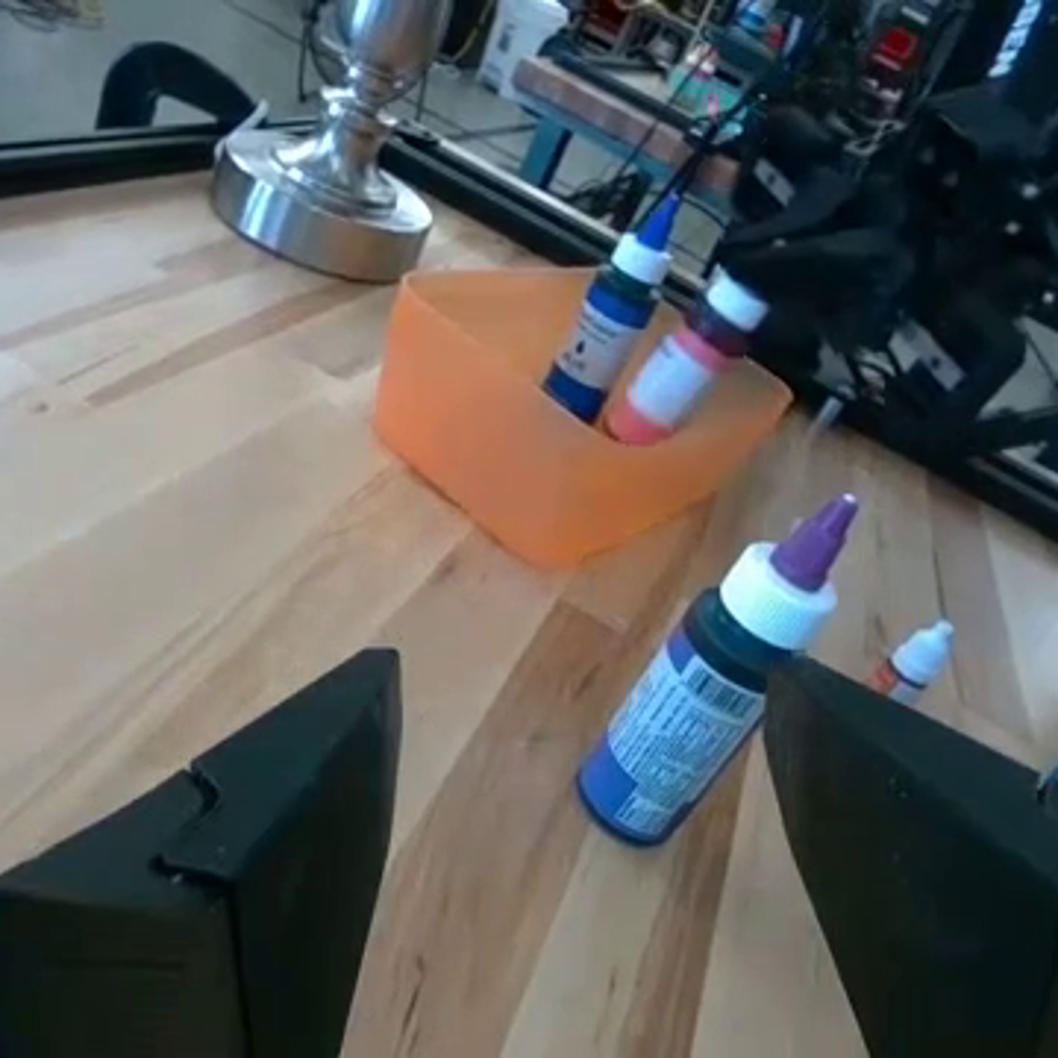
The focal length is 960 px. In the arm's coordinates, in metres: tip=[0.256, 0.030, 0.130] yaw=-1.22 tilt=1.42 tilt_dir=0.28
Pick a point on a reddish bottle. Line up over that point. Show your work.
Reddish bottle: pixel (680, 371)
Where the gripper would land: below the image
Offset right in the image ~ 0.097 m
Offset up in the image ~ 0.349 m
Image right, in the arm's axes = (cos(yaw), sin(yaw)) = (cos(-1.22), sin(-1.22)) = (0.344, -0.939)
Image up, in the arm's axes = (-sin(yaw), cos(yaw)) = (0.939, 0.344)
Move = offset right * image right + offset up * image up = 0.097 * (0.344, -0.939) + 0.349 * (0.939, 0.344) = (0.361, 0.029) m
New position = tip + move = (0.256, 0.030) + (0.361, 0.029) = (0.617, 0.059) m
Length of the move = sqrt(0.361**2 + 0.029**2) = 0.362 m
Lined up to begin with (within 0.02 m)? 0.362 >= 0.02, so no
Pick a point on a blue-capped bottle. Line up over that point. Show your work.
Blue-capped bottle: pixel (603, 324)
Where the gripper would land: below the image
Offset right in the image ~ 0.058 m
Offset up in the image ~ 0.374 m
Image right, in the arm's axes = (cos(yaw), sin(yaw)) = (cos(-1.22), sin(-1.22)) = (0.344, -0.939)
Image up, in the arm's axes = (-sin(yaw), cos(yaw)) = (0.939, 0.344)
Move = offset right * image right + offset up * image up = 0.058 * (0.344, -0.939) + 0.374 * (0.939, 0.344) = (0.371, 0.074) m
New position = tip + move = (0.256, 0.030) + (0.371, 0.074) = (0.627, 0.104) m
Length of the move = sqrt(0.371**2 + 0.074**2) = 0.378 m
Lined up to begin with (within 0.02 m)? 0.378 >= 0.02, so no
